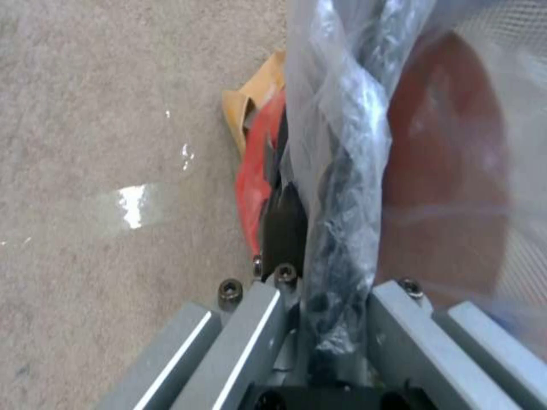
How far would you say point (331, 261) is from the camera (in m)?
0.088

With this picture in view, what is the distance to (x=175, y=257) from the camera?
1.249 ft

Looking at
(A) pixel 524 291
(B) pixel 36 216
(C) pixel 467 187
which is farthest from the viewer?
(B) pixel 36 216

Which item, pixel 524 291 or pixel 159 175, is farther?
pixel 159 175

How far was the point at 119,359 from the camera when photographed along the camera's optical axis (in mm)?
362

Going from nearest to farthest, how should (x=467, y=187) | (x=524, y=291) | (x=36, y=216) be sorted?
1. (x=524, y=291)
2. (x=467, y=187)
3. (x=36, y=216)

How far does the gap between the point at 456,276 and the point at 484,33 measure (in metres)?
0.118

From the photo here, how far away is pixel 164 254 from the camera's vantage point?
0.378 m

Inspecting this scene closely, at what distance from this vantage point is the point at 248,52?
41.1 cm

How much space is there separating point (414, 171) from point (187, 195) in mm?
287

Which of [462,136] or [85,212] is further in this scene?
[85,212]

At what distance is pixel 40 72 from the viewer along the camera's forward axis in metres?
0.349

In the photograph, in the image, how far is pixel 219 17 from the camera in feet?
1.319

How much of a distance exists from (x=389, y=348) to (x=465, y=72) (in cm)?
16.2

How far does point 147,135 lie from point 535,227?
39.9 centimetres

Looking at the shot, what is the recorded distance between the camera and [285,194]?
0.404ft

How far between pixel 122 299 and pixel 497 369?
0.396m

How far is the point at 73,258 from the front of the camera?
1.157 ft

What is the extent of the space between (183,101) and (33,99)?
181 millimetres

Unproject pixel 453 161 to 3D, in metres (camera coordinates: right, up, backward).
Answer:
(0.128, 0.022, -0.195)

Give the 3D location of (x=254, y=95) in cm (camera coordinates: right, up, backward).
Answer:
(-2.5, 11.3, -39.2)

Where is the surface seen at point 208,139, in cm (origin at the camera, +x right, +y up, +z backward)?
(-9.2, 6.7, -39.4)

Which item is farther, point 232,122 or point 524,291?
point 232,122
